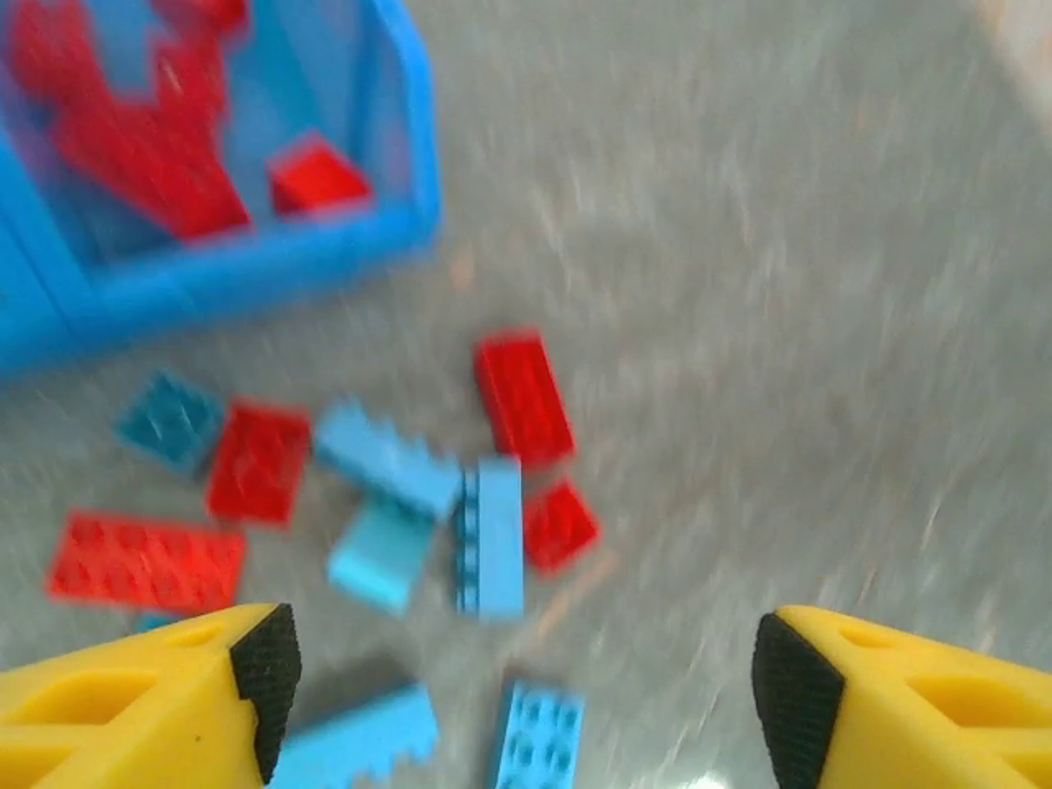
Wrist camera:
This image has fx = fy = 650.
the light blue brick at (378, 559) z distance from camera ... 24.5 cm
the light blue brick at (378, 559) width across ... 3.3 cm
